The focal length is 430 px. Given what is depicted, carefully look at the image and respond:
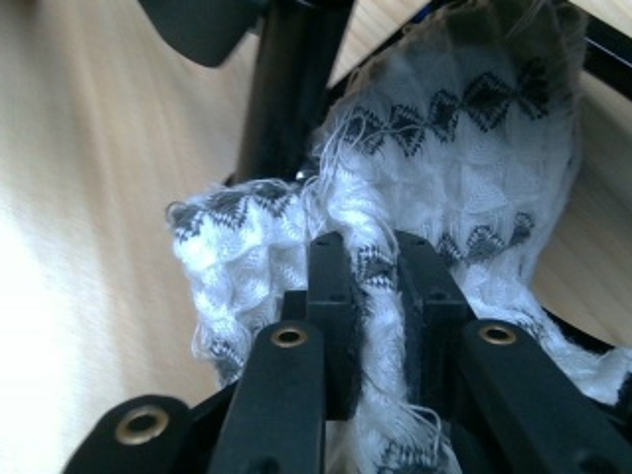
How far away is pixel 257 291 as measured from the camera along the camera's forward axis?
9.6 cm

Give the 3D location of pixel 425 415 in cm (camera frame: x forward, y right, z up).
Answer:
(7.7, 2.0, -3.2)

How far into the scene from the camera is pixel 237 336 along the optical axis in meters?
0.092

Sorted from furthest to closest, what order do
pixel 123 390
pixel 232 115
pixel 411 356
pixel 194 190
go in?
pixel 232 115 → pixel 194 190 → pixel 123 390 → pixel 411 356

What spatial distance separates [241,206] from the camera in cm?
9.8

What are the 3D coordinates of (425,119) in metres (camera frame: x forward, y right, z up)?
(0.115, 0.030, 0.032)

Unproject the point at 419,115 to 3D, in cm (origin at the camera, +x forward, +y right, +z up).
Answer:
(11.5, 2.8, 3.3)

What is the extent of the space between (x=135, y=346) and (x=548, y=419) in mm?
94

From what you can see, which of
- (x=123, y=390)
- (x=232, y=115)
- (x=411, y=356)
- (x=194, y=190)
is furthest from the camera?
(x=232, y=115)

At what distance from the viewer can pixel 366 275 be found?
0.301 ft

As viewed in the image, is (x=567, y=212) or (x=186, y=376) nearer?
(x=186, y=376)

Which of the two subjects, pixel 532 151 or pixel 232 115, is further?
pixel 232 115

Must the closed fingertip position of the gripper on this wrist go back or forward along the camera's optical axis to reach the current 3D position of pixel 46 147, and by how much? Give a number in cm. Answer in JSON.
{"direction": "forward", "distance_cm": 2.1}

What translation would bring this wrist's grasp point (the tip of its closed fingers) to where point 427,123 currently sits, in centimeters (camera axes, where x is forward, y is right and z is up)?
(0.3, 1.7, 3.7)

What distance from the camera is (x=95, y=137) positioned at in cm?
13.9

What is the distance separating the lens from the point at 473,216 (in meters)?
0.117

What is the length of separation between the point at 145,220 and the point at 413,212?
0.255 ft

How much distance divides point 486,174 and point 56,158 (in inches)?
4.99

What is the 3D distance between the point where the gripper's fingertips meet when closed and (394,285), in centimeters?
2.3

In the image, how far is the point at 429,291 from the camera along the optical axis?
0.256 feet

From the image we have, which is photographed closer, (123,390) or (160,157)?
(123,390)

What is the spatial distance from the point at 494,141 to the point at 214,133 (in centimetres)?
9.3

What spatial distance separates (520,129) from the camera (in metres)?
0.117

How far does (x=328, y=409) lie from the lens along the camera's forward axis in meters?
0.077

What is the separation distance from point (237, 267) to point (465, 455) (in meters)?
0.057

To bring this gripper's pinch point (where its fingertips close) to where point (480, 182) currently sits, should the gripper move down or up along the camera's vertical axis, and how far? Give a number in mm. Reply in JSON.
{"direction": "up", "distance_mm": 22}

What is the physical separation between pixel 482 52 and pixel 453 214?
44 mm
